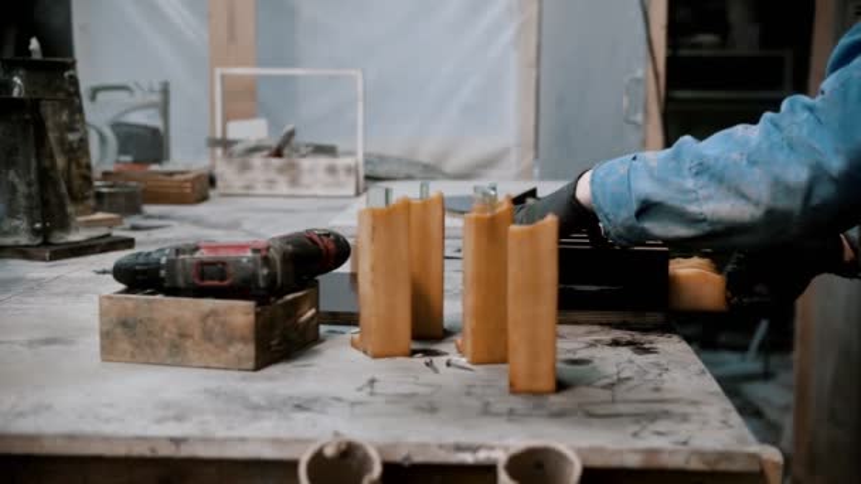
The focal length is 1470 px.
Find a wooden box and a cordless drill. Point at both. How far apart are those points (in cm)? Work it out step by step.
Wooden box: at (204, 329), depth ≈ 120.4 cm
Cordless drill: at (235, 266), depth ≈ 121.2 cm
Offset across the image ≈ 5.7 cm
Depth offset = 121.2 − 120.4 = 0.8 cm
Straight-line distance = √(offset across the image² + depth offset²) = √(5.7² + 0.8²) = 5.8 cm
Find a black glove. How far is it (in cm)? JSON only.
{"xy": [782, 272], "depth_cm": 136.0}
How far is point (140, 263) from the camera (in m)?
1.238
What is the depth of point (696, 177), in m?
1.213
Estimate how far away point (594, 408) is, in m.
1.121
